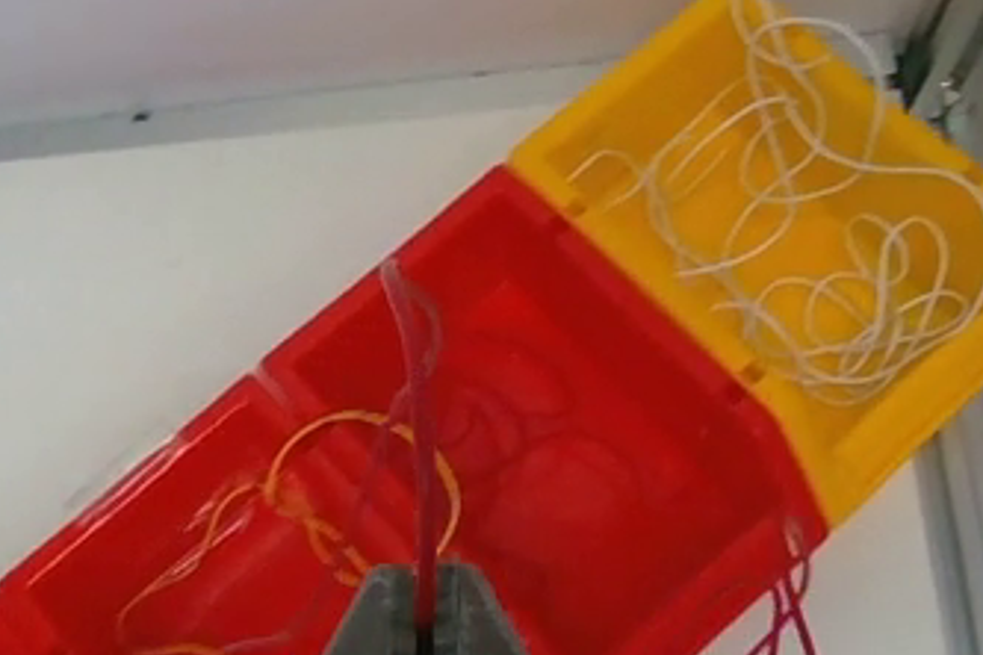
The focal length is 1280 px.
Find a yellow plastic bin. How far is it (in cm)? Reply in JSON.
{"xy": [659, 134], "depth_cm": 53.4}
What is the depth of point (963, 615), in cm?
50.4
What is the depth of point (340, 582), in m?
0.512
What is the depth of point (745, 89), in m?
0.527
